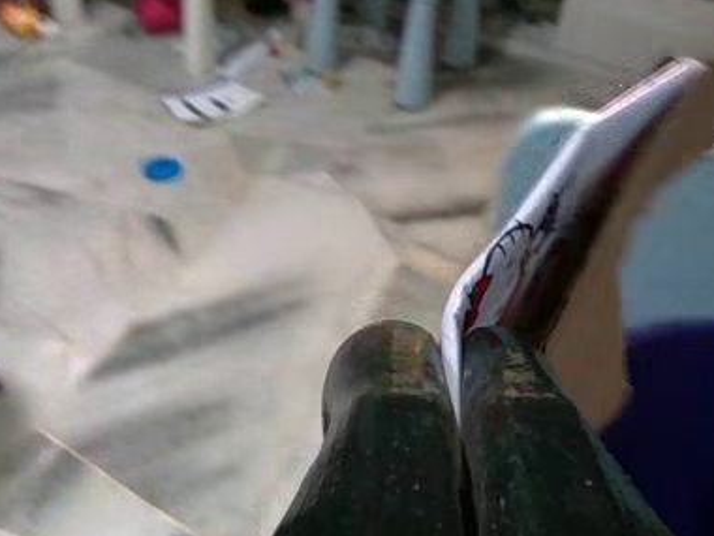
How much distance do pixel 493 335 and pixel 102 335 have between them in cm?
110.0

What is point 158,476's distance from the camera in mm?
954

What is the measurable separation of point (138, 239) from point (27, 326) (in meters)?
0.23

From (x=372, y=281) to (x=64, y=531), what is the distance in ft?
1.92

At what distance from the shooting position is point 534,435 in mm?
66

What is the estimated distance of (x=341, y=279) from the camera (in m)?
1.25

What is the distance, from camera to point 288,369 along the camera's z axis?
43.24 inches

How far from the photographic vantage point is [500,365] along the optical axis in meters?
0.08

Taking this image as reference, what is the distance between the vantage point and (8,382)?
41.08 inches

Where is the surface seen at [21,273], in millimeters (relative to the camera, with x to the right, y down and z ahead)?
(-516, 8, 1202)

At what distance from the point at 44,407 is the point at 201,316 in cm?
25.4

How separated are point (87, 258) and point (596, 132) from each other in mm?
1224

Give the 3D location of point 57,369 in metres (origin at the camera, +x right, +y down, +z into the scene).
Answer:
(-0.411, 0.139, 1.067)

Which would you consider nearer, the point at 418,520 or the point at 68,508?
the point at 418,520

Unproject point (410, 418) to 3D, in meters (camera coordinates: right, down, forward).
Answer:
(0.005, 0.014, 0.071)

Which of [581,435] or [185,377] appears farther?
[185,377]

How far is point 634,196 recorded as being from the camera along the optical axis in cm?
12.1

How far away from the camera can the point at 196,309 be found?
117.2 cm

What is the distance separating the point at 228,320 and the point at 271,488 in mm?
297

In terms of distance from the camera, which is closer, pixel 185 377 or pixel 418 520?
pixel 418 520

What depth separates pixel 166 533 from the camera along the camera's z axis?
900 millimetres
